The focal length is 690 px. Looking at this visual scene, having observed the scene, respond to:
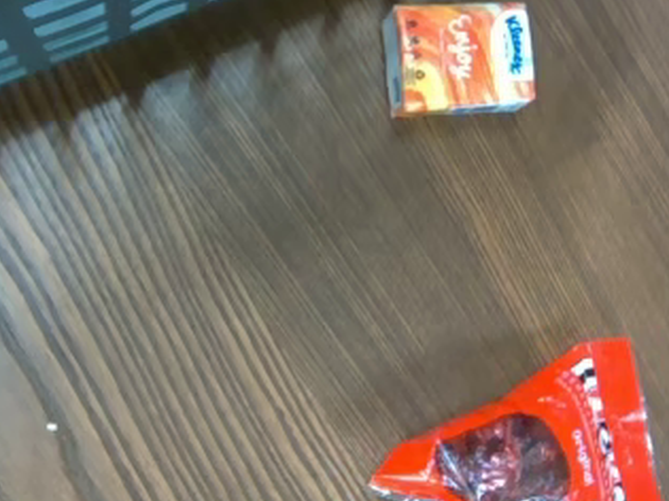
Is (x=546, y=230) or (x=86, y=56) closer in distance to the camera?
(x=86, y=56)

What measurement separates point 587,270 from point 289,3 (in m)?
0.220

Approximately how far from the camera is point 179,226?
345mm

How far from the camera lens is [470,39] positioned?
0.357 metres

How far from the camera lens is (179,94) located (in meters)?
0.349

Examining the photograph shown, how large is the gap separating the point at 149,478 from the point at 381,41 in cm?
25.6

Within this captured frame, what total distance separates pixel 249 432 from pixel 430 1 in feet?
0.817

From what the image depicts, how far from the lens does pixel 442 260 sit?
37.7cm

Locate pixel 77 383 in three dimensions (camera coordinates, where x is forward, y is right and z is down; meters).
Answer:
(0.330, -0.125, 0.065)

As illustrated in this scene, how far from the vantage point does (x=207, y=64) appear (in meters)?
0.353

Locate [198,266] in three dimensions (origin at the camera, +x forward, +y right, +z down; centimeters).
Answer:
(34.7, -6.8, 0.8)

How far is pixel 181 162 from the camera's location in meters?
0.347

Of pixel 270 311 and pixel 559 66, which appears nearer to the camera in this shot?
pixel 270 311

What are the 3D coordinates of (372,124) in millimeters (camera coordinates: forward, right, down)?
(372, 20, -66)

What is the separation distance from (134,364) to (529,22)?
28.4 cm

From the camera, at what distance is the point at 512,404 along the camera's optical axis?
0.356m

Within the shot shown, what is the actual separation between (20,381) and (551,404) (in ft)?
0.869

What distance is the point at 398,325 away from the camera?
0.369 m

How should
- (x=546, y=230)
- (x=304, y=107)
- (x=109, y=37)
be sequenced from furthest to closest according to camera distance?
(x=546, y=230)
(x=304, y=107)
(x=109, y=37)

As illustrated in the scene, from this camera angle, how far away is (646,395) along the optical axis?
402 mm

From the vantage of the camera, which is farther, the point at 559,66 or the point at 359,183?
the point at 559,66

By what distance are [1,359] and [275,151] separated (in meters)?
0.168

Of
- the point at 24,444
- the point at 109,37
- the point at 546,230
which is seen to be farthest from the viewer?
the point at 546,230
